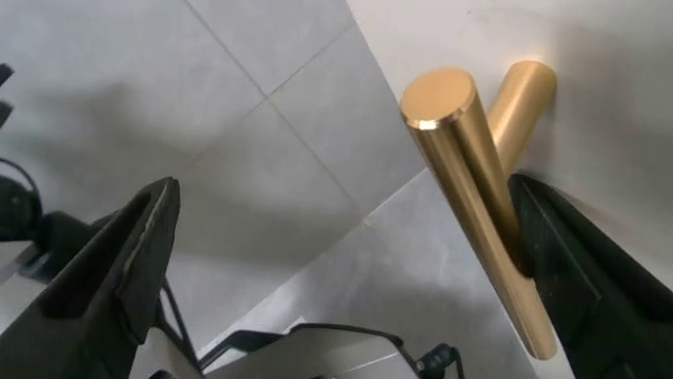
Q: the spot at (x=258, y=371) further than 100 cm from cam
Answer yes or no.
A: no
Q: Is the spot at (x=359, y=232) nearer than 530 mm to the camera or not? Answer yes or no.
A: no
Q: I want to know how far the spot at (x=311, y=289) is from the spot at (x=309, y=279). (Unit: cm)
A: 2.5 cm
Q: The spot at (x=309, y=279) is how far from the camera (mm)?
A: 1015 mm
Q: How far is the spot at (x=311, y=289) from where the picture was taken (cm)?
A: 100.6 cm
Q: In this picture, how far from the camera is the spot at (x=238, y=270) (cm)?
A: 93.3 cm
